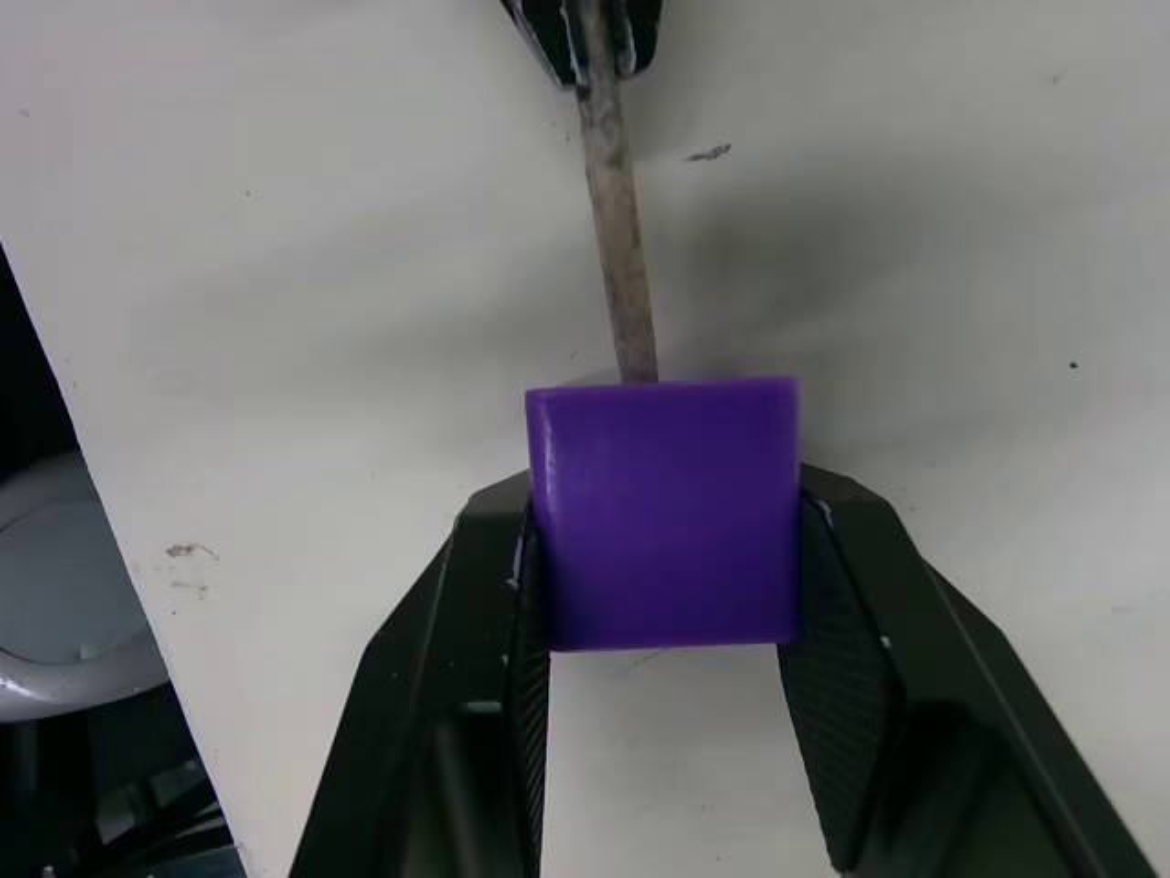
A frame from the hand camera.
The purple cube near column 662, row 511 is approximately one inch in width.
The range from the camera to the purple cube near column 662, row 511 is three inches.
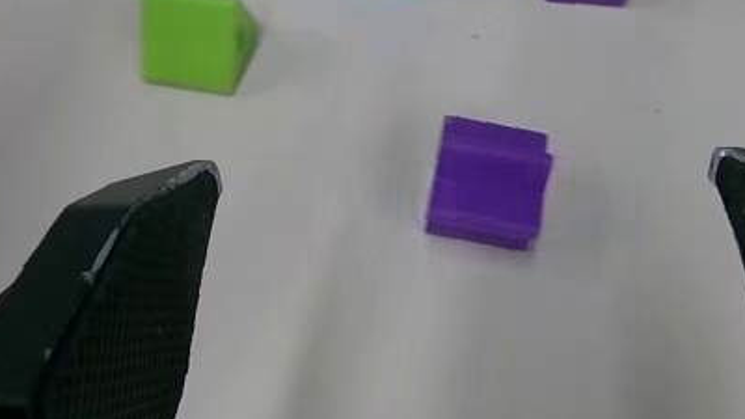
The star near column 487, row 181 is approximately one inch in width.
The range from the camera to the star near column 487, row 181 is seven inches.
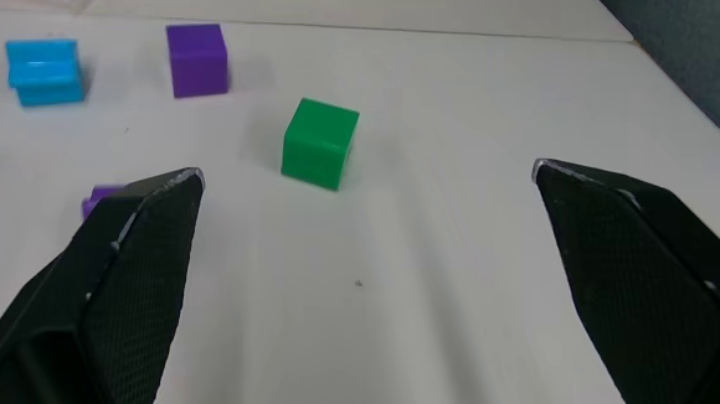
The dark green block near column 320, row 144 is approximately one inch in width.
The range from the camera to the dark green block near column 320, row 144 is eight inches.
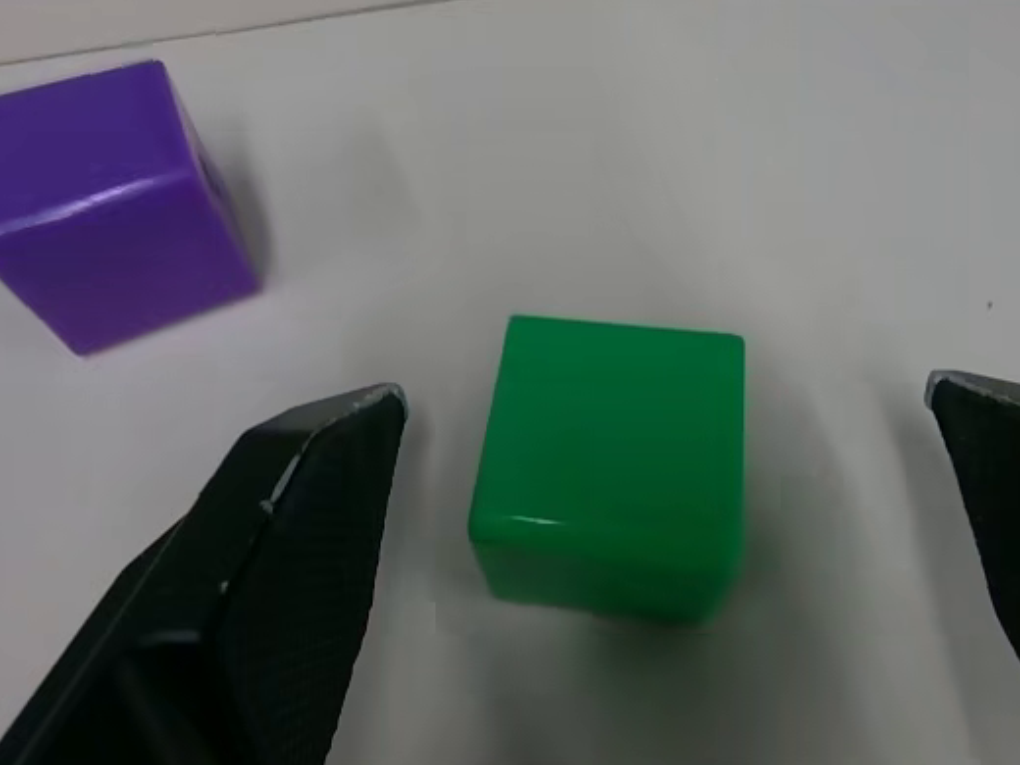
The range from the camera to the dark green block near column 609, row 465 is three inches.
